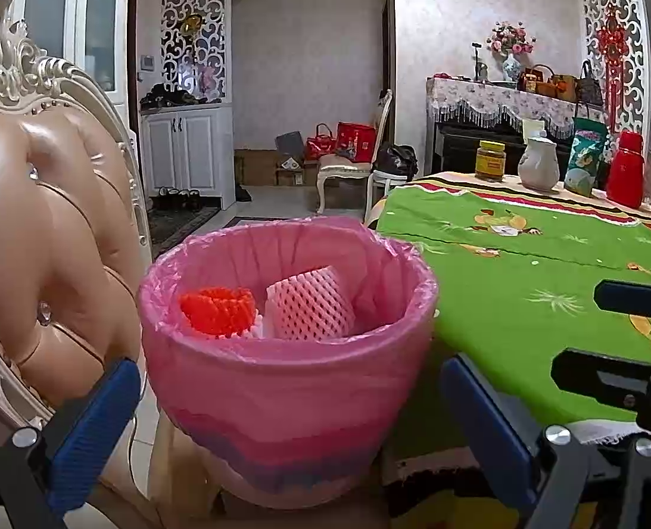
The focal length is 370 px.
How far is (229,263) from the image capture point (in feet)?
1.252

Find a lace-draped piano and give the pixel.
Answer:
(490, 127)

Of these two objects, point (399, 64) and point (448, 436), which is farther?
point (399, 64)

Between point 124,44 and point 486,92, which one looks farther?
point 486,92

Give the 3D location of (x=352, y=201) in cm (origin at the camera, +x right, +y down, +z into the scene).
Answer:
(25.3, -57.0, 331.3)

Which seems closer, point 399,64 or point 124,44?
point 124,44

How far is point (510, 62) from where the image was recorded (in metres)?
2.321

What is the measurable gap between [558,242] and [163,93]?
11.427ft

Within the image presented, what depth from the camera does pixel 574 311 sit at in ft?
1.032

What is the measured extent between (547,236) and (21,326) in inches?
27.19

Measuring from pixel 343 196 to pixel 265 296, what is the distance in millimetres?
2968

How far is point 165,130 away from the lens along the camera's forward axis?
2981 millimetres

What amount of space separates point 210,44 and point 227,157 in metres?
1.147

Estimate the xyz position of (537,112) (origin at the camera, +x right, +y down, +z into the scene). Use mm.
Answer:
(1648, -1136, 2296)

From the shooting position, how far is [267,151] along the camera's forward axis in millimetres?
4105

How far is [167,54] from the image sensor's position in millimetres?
2940

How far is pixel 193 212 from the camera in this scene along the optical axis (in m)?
3.095

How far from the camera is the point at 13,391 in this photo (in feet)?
0.598
